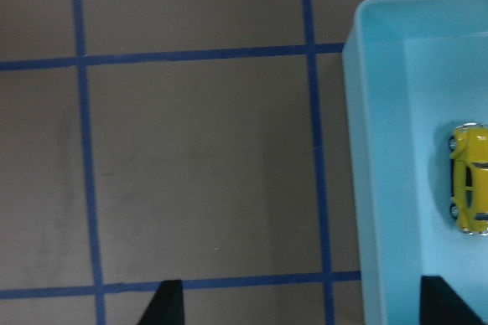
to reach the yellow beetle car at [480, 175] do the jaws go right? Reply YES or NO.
YES
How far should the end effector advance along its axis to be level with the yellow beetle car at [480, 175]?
21 centimeters
